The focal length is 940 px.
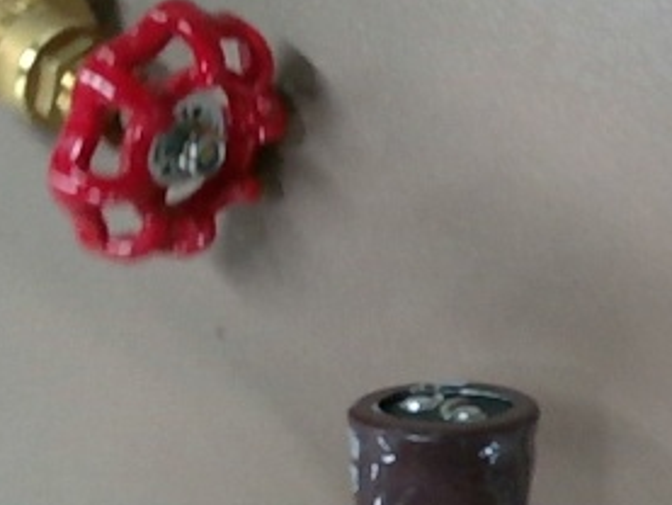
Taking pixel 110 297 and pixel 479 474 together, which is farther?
pixel 110 297

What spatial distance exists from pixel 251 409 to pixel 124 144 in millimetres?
74

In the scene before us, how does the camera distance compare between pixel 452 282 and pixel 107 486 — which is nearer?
pixel 452 282

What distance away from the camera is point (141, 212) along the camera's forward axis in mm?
179

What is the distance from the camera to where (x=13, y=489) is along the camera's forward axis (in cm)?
25.1

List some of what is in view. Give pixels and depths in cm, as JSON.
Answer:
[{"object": "red-handled brass valve", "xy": [110, 117], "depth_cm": 17.4}]

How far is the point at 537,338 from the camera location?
0.19m

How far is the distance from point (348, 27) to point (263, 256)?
0.05 metres

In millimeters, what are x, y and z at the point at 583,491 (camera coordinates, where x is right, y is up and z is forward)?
(51, -49, 187)

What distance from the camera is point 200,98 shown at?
18.1 cm

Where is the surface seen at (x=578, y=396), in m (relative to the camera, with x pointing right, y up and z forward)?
(0.049, -0.029, 0.185)

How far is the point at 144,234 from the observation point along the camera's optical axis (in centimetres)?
18.2

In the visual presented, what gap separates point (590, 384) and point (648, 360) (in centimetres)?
1.3

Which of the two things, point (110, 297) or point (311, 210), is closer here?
point (311, 210)

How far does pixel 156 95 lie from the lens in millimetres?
170

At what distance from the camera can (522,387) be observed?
18.9cm

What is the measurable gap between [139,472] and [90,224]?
8.0 cm

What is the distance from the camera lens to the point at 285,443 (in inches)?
8.49
